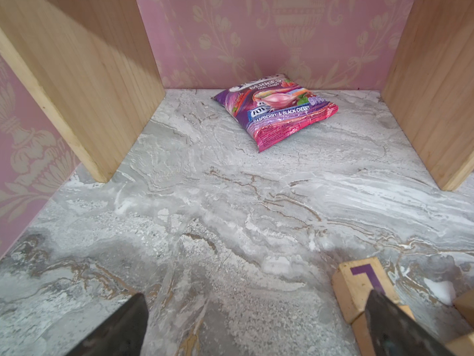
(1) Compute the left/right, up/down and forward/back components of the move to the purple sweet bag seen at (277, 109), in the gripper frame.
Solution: 2.6 centimetres to the right / 3.0 centimetres up / 23.0 centimetres forward
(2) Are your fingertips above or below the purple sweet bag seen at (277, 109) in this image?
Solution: Below
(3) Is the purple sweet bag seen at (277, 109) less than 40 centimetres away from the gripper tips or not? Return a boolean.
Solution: True
